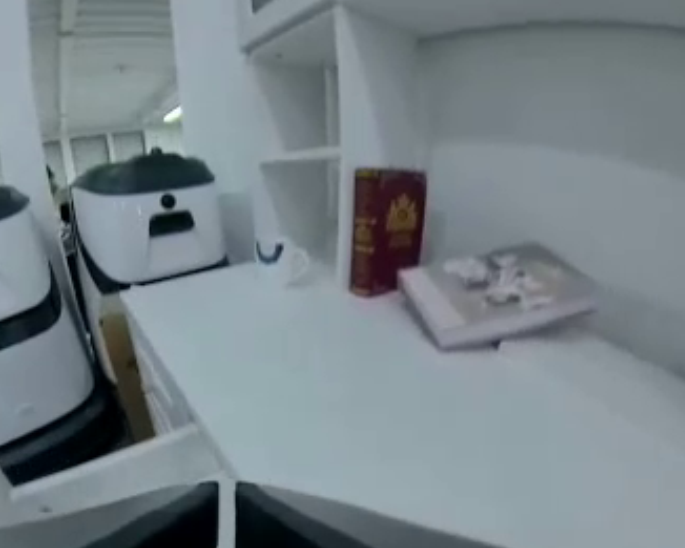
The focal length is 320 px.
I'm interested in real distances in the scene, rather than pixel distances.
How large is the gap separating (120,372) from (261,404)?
67.4 cm

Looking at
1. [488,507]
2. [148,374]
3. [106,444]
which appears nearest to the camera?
[488,507]

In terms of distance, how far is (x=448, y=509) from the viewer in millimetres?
219

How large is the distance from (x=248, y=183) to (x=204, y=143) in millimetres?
485

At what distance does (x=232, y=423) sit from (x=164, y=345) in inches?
7.49

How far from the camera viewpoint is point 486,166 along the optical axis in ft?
2.133

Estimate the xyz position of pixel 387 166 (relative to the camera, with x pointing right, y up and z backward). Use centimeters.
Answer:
(9.2, 20.6, -64.1)

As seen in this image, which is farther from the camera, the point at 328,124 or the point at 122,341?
the point at 328,124

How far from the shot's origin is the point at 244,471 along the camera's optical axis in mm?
219

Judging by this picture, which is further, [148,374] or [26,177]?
[26,177]

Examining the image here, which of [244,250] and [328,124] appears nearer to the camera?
[328,124]

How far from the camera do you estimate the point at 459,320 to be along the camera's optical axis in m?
0.455

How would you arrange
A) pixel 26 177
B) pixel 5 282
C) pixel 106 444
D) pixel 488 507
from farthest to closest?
pixel 26 177 → pixel 106 444 → pixel 5 282 → pixel 488 507

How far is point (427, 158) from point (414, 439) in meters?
0.606

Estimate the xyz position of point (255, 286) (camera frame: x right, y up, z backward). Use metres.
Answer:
(-0.177, -0.024, -0.644)

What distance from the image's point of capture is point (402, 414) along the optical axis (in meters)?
0.320

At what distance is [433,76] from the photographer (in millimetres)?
672

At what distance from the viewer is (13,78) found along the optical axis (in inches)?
36.66

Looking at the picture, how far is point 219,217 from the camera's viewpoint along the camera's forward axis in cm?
117.3

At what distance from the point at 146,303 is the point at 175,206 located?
0.586 metres

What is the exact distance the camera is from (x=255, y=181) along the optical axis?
76.5 centimetres

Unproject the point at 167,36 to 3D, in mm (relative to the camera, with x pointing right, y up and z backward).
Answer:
(-1567, 2571, -2648)

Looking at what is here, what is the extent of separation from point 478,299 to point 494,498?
0.296 meters
